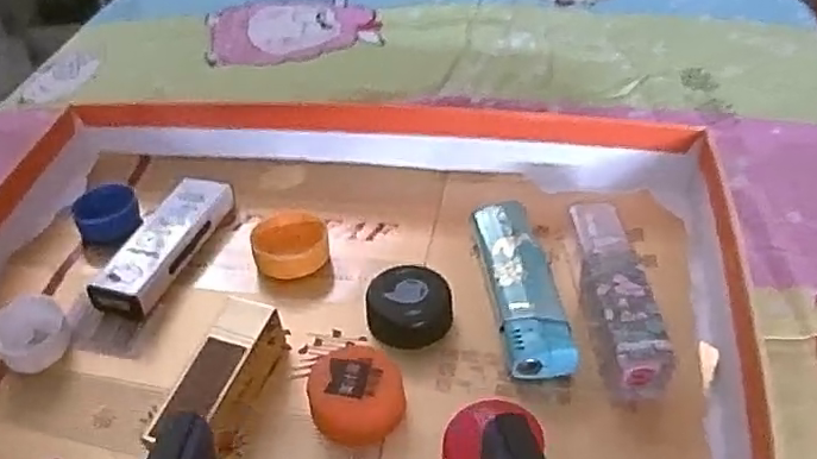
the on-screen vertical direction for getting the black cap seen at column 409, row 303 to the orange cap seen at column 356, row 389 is down
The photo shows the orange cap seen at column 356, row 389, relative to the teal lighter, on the left.
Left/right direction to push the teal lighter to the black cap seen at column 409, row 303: left.
